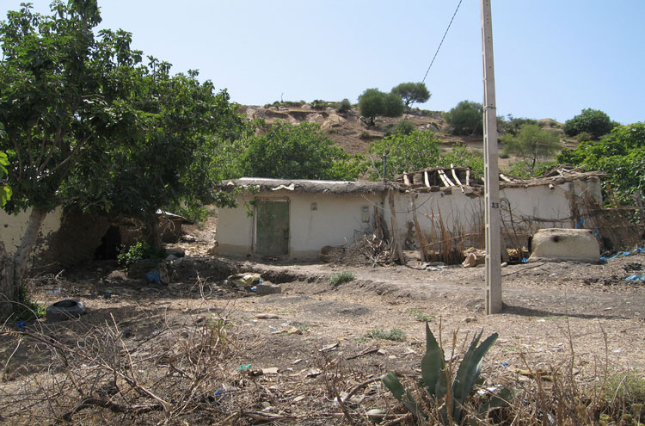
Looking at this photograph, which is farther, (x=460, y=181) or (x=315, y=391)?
(x=460, y=181)

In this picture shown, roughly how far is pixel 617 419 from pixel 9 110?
666 cm

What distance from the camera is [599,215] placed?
412 inches

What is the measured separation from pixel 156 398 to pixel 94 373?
3.20 feet

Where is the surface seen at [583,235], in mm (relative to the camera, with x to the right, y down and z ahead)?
(5113, 438, 9312)

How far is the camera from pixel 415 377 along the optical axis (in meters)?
3.19

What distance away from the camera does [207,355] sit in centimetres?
330

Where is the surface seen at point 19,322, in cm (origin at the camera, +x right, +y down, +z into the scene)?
(-389, 140, 610)

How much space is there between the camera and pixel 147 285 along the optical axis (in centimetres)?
992

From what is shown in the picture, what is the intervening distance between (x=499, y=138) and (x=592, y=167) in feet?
94.6

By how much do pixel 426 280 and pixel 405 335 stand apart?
4.57 m

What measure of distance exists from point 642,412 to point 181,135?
8.79m

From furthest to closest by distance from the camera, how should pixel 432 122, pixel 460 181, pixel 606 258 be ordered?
pixel 432 122
pixel 460 181
pixel 606 258

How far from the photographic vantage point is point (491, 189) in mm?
6406

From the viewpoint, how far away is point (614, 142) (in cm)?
1519

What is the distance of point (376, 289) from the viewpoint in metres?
8.63

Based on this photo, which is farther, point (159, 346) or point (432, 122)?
point (432, 122)

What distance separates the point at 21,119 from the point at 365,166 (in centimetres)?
1482

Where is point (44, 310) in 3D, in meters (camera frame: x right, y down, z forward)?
(-3.97, 1.39, 6.79)

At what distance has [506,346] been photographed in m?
4.40

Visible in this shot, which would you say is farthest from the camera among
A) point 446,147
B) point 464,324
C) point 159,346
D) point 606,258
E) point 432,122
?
point 432,122

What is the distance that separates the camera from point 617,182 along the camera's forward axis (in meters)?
12.1
